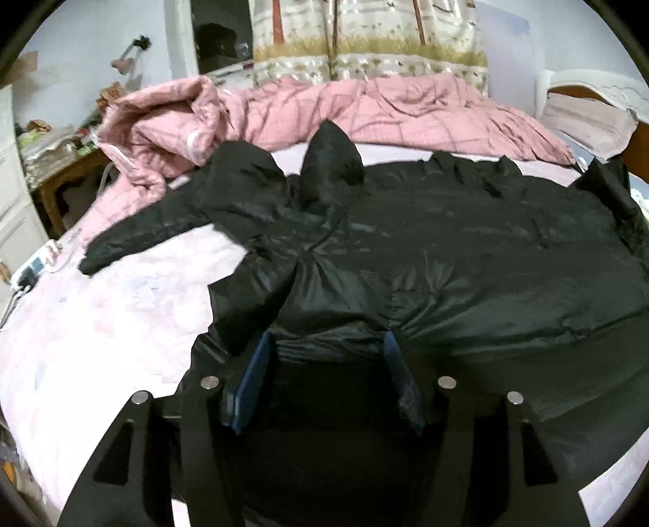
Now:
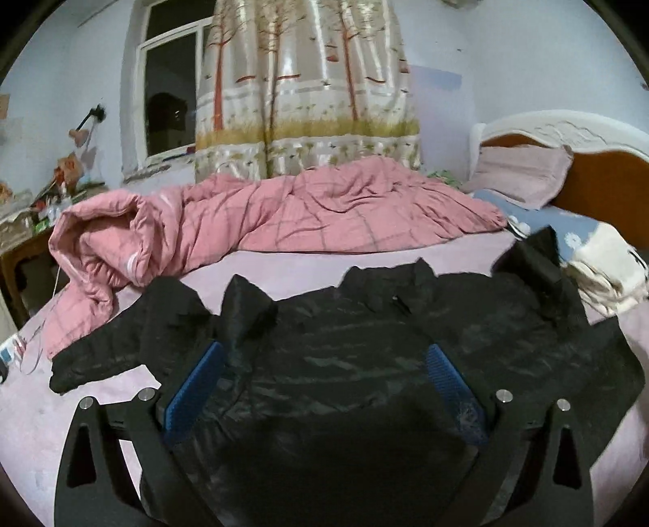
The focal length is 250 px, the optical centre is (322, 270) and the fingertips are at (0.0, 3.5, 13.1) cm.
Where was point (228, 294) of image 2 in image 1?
[317, 136]
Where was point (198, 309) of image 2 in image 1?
[274, 167]
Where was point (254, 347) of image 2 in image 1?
[349, 189]
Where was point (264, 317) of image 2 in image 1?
[357, 168]
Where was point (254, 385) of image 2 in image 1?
[351, 221]
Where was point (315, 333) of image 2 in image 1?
[410, 192]
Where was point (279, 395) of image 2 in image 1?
[383, 233]
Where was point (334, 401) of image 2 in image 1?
[446, 246]
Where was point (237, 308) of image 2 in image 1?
[328, 147]
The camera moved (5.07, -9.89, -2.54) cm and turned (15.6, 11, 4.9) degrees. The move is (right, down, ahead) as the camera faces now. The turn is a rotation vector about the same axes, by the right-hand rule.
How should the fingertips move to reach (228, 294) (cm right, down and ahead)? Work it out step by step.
Match in image 1: (317, 136)
Lens distortion: too large to triangulate
Depth by eye ≈ 29.0 cm
Right of the camera ≈ -11.6 cm
Down from the camera ≈ 2.8 cm
From the fingertips = (right, down, depth) − fingertips = (-11.6, 2.8, 29.0) − (0.0, 3.5, 13.1) = (-11.6, -0.7, 15.9) cm
If I closed now, would that point be between the fingertips? no
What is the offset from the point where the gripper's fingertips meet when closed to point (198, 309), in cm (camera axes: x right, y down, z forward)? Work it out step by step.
Match in image 1: (274, 167)
Lens distortion: too large to triangulate
Depth by eye ≈ 32.8 cm
Right of the camera ≈ -18.0 cm
Down from the camera ≈ 5.5 cm
From the fingertips = (right, down, depth) − fingertips = (-18.0, 5.5, 32.8) − (0.0, 3.5, 13.1) = (-18.0, 2.0, 19.7) cm
If I closed now, would that point be between the fingertips? no
